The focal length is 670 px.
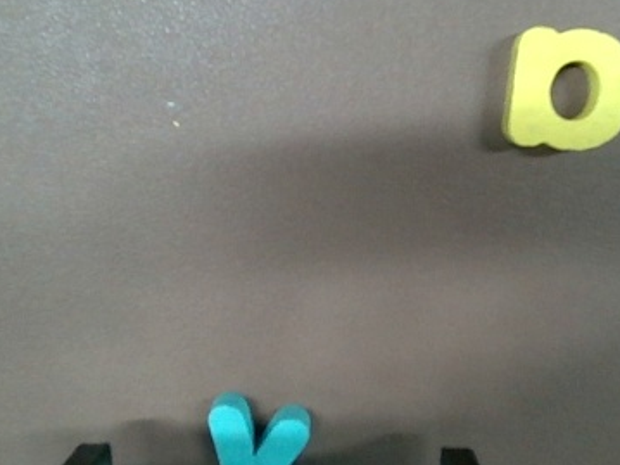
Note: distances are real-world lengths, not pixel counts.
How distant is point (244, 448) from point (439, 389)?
4.8 centimetres

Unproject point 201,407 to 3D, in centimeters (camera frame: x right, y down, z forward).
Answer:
(-2.6, 4.2, 16.2)

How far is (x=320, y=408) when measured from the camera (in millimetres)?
161

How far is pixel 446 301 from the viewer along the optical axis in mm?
153

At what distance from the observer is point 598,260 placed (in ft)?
0.49

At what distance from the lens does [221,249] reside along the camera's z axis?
0.15 m

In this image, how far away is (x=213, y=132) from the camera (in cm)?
14.8

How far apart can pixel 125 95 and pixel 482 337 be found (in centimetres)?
9.8

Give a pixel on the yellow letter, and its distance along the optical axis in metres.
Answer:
[569,89], 0.141 metres

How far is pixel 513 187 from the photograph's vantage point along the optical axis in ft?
0.48

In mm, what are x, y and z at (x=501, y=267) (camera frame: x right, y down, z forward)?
(44, 8, 151)

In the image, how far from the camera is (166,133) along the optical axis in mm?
149

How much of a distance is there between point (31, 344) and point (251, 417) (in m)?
0.06

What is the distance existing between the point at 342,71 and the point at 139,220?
0.186ft

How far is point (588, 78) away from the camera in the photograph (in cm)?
13.9
